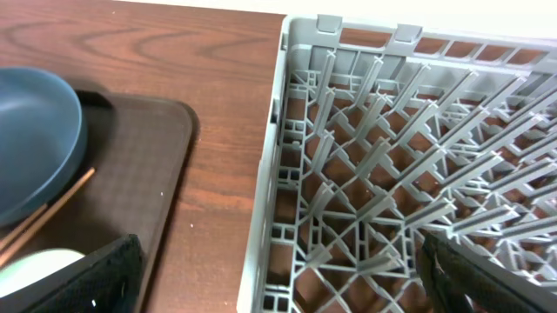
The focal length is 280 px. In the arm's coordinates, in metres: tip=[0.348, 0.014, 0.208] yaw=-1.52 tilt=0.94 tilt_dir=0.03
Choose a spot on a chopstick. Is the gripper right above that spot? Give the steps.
Chopstick: at (26, 235)
Where the gripper would land: (269, 294)
Gap right in the picture ≈ -0.256 m
Gap up in the picture ≈ 0.054 m
Picture right, in the arm's axes = (cos(yaw), sin(yaw)) = (cos(-1.52), sin(-1.52)) = (0.051, -0.999)
Picture up, in the arm's axes = (-sin(yaw), cos(yaw)) = (0.999, 0.051)
Move = gap right × picture right + gap up × picture up = -0.256 × (0.051, -0.999) + 0.054 × (0.999, 0.051) = (0.041, 0.258) m
Goal = tip + move = (0.348, 0.014) + (0.041, 0.258) = (0.389, 0.272) m
Distance to move = √(0.041² + 0.258²) = 0.261 m
Lined up (within 0.02 m)? 0.261 ≥ 0.02, so no
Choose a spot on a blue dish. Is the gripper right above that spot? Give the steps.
Blue dish: at (43, 127)
Where the gripper would land: (269, 294)
Gap right in the picture ≈ -0.290 m
Gap up in the picture ≈ 0.187 m
Picture right, in the arm's axes = (cos(yaw), sin(yaw)) = (cos(-1.52), sin(-1.52)) = (0.051, -0.999)
Picture up, in the arm's axes = (-sin(yaw), cos(yaw)) = (0.999, 0.051)
Move = gap right × picture right + gap up × picture up = -0.290 × (0.051, -0.999) + 0.187 × (0.999, 0.051) = (0.172, 0.299) m
Goal = tip + move = (0.348, 0.014) + (0.172, 0.299) = (0.520, 0.313) m
Distance to move = √(0.172² + 0.299²) = 0.345 m
Lined up (within 0.02 m)? 0.345 ≥ 0.02, so no
